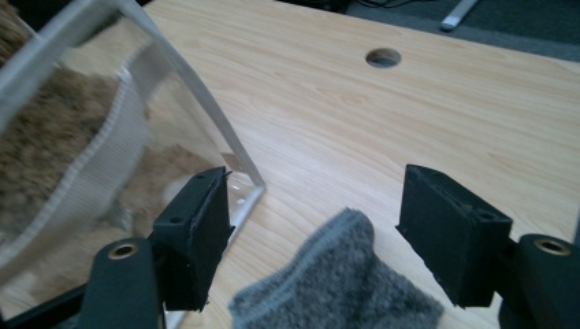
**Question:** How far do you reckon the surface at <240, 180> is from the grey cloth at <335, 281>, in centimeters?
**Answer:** About 16.2 cm apart.

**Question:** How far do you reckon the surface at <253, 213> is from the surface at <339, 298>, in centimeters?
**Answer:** About 12.7 cm apart.

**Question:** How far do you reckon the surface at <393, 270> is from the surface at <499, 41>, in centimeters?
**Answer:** About 156.8 cm apart.

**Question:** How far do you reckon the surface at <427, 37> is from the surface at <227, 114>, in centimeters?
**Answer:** About 31.3 cm apart.

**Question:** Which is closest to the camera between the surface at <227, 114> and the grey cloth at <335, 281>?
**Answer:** The grey cloth at <335, 281> is the nearer one.

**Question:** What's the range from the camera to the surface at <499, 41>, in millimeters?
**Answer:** 1354 mm.

